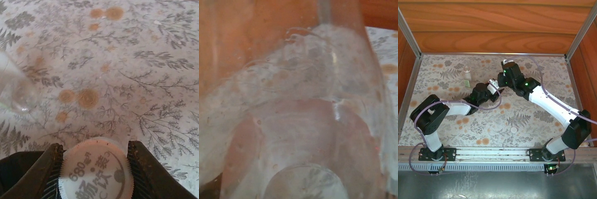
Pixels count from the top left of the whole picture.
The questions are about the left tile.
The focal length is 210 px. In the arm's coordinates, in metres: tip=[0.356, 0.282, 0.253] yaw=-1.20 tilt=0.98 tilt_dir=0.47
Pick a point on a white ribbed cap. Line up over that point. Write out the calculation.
White ribbed cap: pixel (96, 177)
Where the gripper would land: (119, 183)
Gap right in the image: about 0.003 m
Gap up in the image: about -0.012 m (measured in the arm's xy plane; from this camera angle, the point appears above the landing spot)
Image right, in the arm's axes = (cos(yaw), sin(yaw)) = (cos(-1.20), sin(-1.20)) = (0.362, -0.932)
Image up, in the arm's axes = (-sin(yaw), cos(yaw)) = (0.932, 0.362)
Move = gap right * image right + gap up * image up = 0.003 * (0.362, -0.932) + (-0.012) * (0.932, 0.362) = (-0.010, -0.007) m
Goal = tip + move = (0.356, 0.282) + (-0.010, -0.007) = (0.346, 0.275) m
Length of the move = sqrt((-0.010)^2 + (-0.007)^2) = 0.012 m
Already lined up (within 0.02 m)? 0.012 < 0.02, so yes
